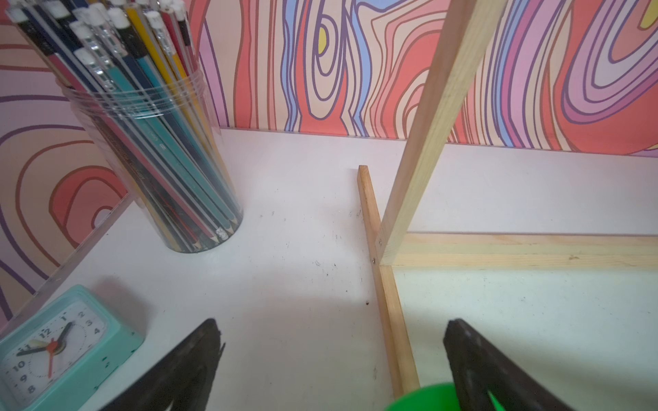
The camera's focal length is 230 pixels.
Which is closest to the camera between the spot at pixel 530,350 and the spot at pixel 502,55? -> The spot at pixel 530,350.
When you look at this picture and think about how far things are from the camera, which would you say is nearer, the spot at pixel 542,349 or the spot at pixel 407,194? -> The spot at pixel 407,194.
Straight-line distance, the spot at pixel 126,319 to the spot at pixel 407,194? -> 240 millimeters.
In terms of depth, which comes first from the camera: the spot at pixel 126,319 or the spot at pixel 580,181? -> The spot at pixel 126,319.
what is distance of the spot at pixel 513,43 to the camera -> 357 millimeters.
